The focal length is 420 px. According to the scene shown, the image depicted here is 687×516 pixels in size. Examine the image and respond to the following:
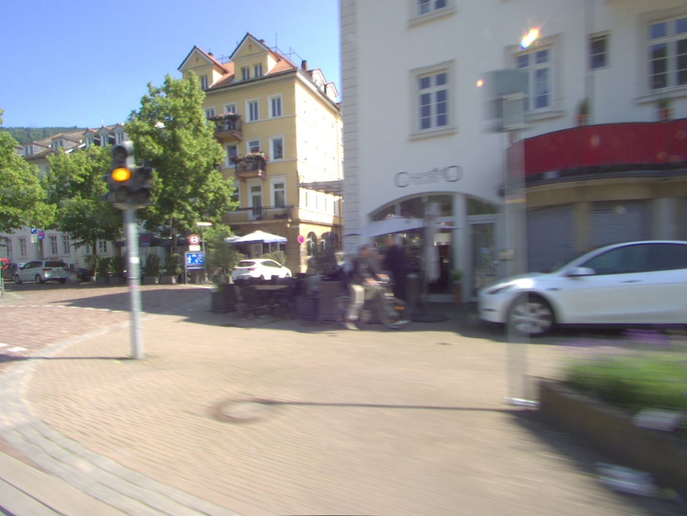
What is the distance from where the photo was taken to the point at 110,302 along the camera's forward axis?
14555 mm

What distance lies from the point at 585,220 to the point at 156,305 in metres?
12.6

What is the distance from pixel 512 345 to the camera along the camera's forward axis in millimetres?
7190

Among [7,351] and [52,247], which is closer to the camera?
[7,351]

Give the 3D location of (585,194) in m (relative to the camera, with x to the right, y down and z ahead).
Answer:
(5.05, -1.27, 9.05)

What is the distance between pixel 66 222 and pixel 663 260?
3047cm

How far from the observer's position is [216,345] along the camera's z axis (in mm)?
7631

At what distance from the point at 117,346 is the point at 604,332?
29.5 feet

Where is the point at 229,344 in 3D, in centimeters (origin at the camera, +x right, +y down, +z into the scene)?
(-210, 153, 766)

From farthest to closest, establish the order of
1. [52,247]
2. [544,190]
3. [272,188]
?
[52,247]
[272,188]
[544,190]

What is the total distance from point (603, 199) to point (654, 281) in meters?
2.44

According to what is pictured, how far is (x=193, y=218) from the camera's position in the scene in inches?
992

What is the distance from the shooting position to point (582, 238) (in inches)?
358

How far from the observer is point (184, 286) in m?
22.5

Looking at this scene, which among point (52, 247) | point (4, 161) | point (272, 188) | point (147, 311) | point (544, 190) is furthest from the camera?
point (52, 247)

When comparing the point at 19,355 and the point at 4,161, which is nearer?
the point at 19,355

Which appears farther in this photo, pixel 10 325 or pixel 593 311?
pixel 10 325

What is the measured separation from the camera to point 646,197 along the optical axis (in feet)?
29.3

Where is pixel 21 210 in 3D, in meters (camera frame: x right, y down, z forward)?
(-17.36, -2.42, 22.05)

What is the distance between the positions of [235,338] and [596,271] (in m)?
6.73

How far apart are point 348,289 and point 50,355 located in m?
5.47

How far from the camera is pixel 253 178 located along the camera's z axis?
108 ft

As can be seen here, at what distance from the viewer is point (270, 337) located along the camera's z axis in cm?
845
